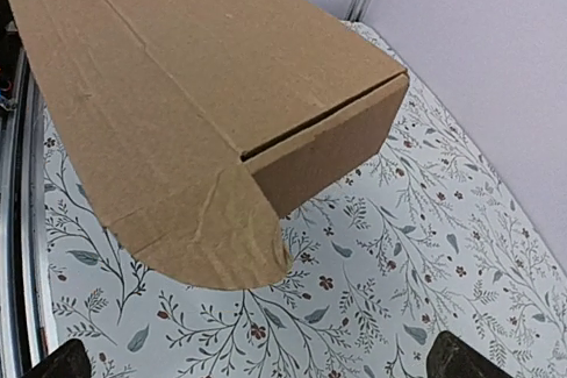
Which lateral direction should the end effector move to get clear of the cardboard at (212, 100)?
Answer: right
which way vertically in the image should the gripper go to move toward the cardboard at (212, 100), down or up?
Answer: up
